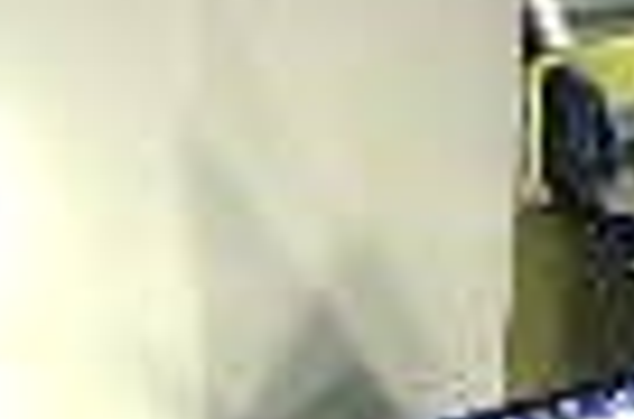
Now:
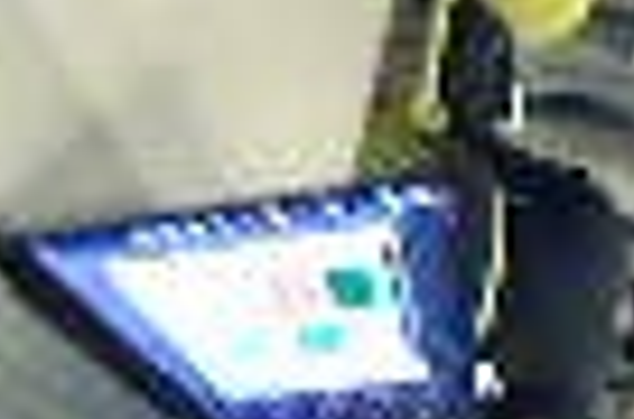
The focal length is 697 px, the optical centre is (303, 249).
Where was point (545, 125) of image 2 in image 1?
out of view
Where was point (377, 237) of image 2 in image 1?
out of view
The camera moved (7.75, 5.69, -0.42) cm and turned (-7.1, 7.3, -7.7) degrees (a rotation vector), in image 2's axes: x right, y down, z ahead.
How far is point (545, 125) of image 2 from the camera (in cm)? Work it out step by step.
Same point in image 1: out of view, so can't triangulate
Depth ≈ 449.4 cm
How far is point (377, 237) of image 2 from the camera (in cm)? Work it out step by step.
Same point in image 1: out of view, so can't triangulate
Depth ≈ 30.9 cm
